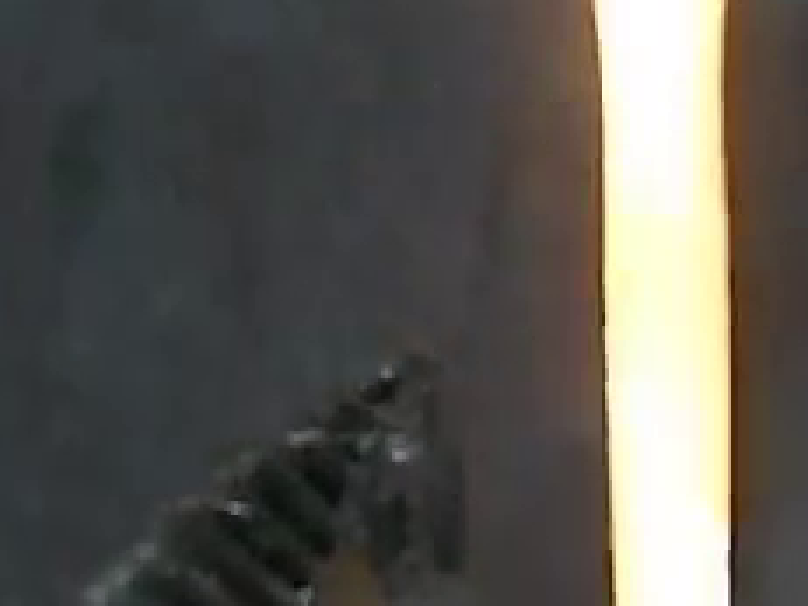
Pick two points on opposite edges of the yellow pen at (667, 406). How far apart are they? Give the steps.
True size: about 1.1 cm
Endpoints: (606, 408), (729, 405)
Apparent size = sqrt((729 - 606)^2 + (408 - 405)^2) = 123 px
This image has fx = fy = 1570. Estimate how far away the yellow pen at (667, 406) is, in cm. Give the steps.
Distance = focal length * true size / apparent size = 1570 * 1.1 / 123 = 14.0 cm
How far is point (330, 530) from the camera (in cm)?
11.0
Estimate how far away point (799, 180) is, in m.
0.144
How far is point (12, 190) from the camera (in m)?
0.143
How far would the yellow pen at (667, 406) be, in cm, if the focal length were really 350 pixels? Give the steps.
Distance = focal length * true size / apparent size = 350 * 1.1 / 123 = 3.1 cm
